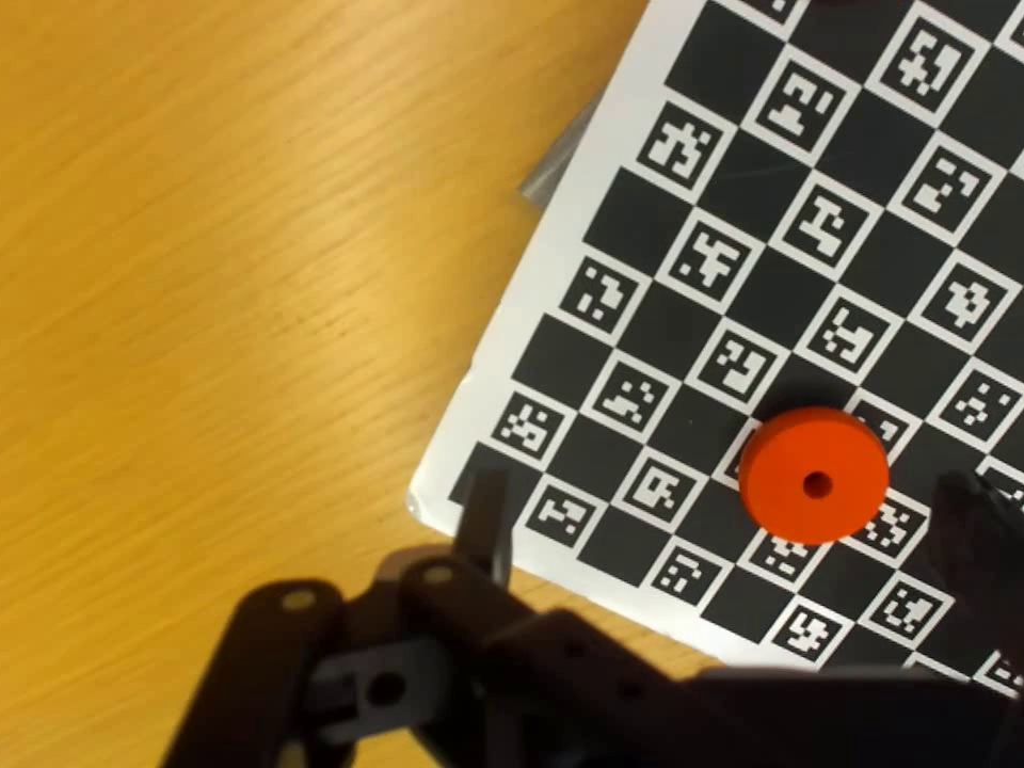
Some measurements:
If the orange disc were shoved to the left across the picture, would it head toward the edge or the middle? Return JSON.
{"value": "the middle"}
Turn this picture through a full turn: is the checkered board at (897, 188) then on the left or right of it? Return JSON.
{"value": "right"}
